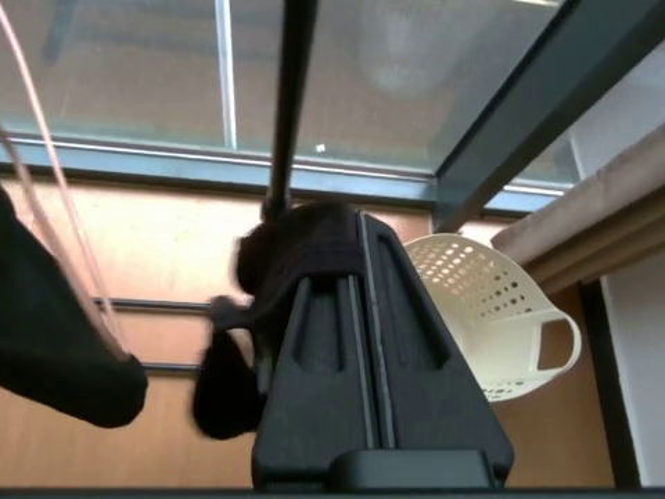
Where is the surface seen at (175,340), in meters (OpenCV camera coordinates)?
(-0.427, 0.247, 1.206)

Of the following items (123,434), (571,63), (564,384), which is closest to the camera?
(571,63)

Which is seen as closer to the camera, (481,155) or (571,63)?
(571,63)

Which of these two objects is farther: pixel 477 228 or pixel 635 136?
pixel 477 228

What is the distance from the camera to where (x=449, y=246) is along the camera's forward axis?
1134mm

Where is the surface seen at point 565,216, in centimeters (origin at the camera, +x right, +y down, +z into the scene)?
(55.4, -7.7, 107.4)

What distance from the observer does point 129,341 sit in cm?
117.6

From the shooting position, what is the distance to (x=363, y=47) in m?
0.956

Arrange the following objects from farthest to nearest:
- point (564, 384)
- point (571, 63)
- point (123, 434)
point (564, 384) > point (123, 434) > point (571, 63)

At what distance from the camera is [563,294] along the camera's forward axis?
1.480 meters

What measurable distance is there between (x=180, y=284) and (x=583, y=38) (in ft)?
3.596

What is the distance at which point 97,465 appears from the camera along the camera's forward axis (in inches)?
42.13

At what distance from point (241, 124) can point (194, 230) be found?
34.8 cm

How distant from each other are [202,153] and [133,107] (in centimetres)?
24.0

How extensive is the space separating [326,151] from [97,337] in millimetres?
944

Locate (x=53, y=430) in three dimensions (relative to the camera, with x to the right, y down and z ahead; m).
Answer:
(-0.692, 0.449, 1.080)

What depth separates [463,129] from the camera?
4.013 feet

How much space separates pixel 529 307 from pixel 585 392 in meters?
0.496

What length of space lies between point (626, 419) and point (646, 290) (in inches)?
14.52

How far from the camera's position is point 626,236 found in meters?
1.040

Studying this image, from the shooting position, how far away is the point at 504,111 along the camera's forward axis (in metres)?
1.043

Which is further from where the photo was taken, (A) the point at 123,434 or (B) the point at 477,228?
(B) the point at 477,228

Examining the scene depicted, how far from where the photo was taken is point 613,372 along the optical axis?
1324mm
